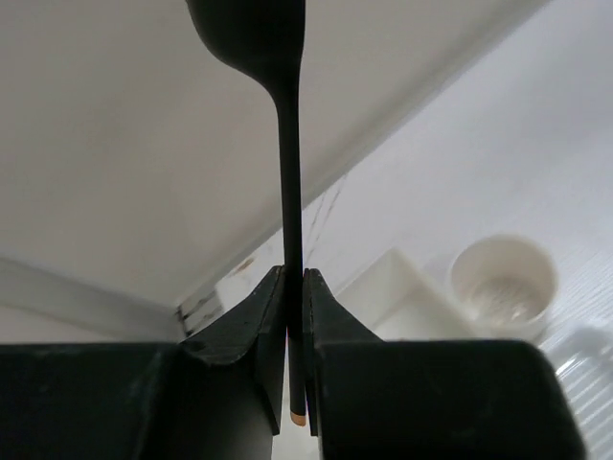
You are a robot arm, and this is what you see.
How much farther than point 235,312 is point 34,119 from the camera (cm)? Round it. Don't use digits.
twenty-three centimetres
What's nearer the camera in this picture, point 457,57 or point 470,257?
point 470,257
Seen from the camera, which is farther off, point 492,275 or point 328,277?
point 328,277
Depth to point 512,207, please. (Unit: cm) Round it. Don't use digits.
thirty-nine centimetres
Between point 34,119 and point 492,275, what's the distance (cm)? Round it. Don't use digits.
forty-five centimetres
